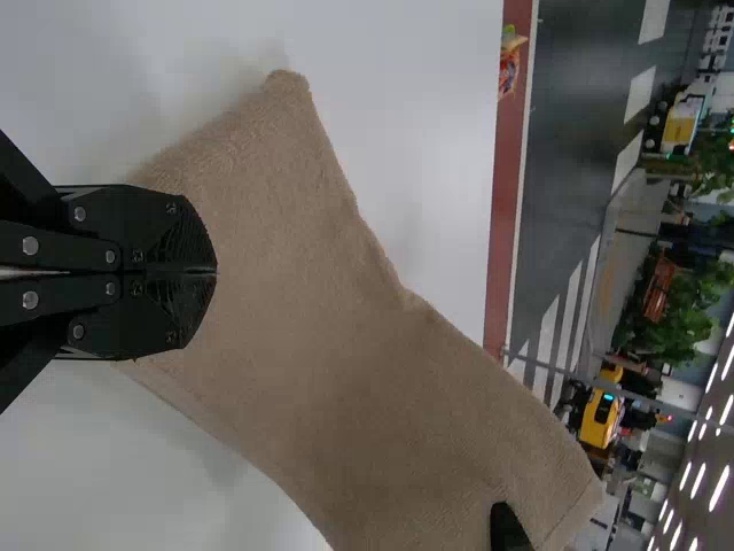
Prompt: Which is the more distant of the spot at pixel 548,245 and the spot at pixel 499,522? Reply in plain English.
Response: Measured from the camera, the farther of the spot at pixel 548,245 and the spot at pixel 499,522 is the spot at pixel 548,245.

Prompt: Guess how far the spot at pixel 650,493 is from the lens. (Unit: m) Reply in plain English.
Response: The spot at pixel 650,493 is at a depth of 9.82 metres.

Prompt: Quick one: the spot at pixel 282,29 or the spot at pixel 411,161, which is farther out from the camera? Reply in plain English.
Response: In terms of distance to the camera, between the spot at pixel 411,161 and the spot at pixel 282,29 the larger belongs to the spot at pixel 411,161.

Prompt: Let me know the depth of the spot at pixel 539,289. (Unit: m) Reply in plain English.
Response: The camera's distance to the spot at pixel 539,289 comes out to 4.19 metres.

